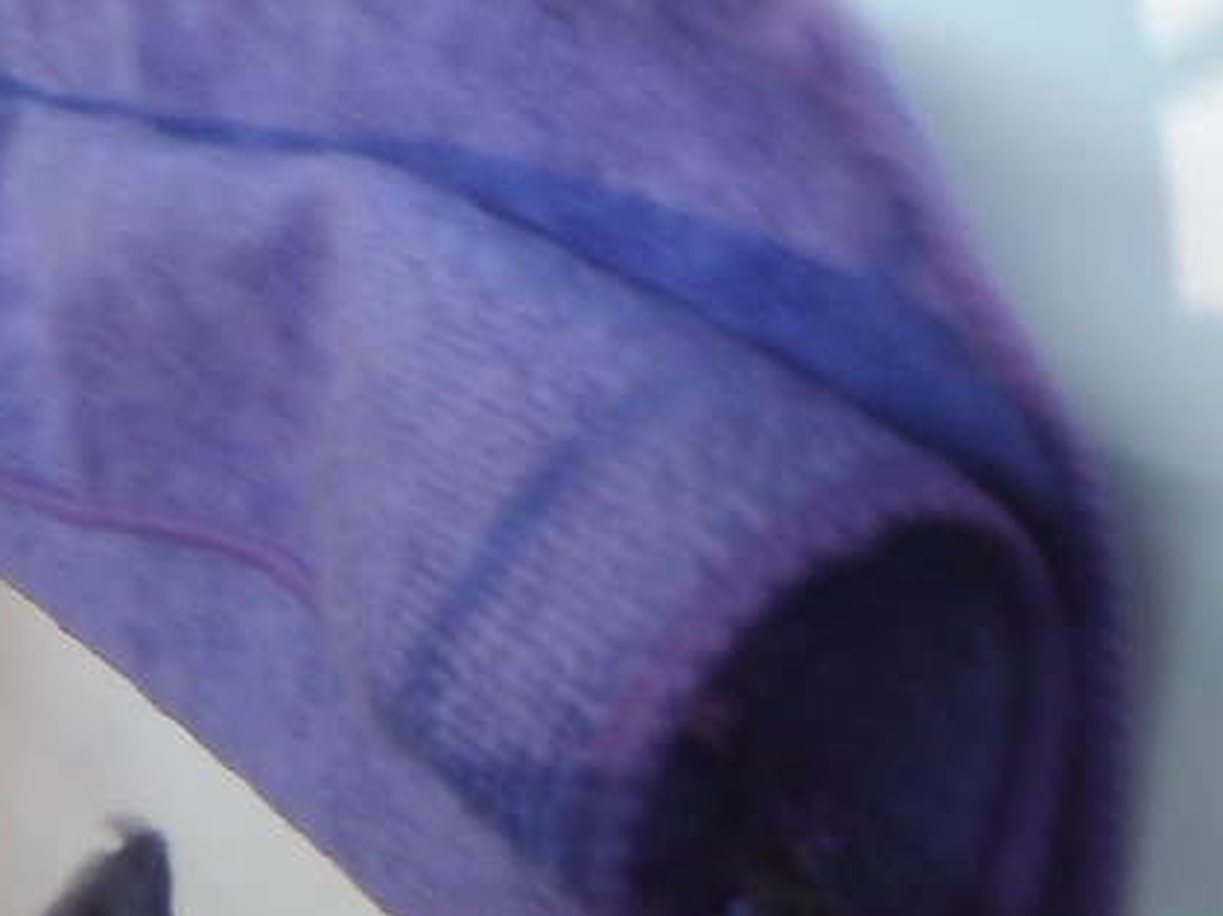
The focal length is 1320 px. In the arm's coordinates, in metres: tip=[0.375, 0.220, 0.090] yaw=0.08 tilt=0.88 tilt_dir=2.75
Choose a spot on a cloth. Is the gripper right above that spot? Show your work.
Cloth: pixel (433, 310)
Where the gripper would land: (781, 688)
Gap right in the picture ≈ -0.038 m
Gap up in the picture ≈ 0.030 m
Picture right, in the arm's axes = (cos(yaw), sin(yaw)) = (cos(0.08), sin(0.08)) = (0.997, 0.080)
Picture up, in the arm's axes = (-sin(yaw), cos(yaw)) = (-0.080, 0.997)
Move = gap right × picture right + gap up × picture up = -0.038 × (0.997, 0.080) + 0.030 × (-0.080, 0.997) = (-0.040, 0.027) m
Goal = tip + move = (0.375, 0.220) + (-0.040, 0.027) = (0.335, 0.247) m
Length of the move = √((-0.040)² + 0.027²) = 0.048 m
Lined up (within 0.02 m)? 0.048 ≥ 0.02, so no
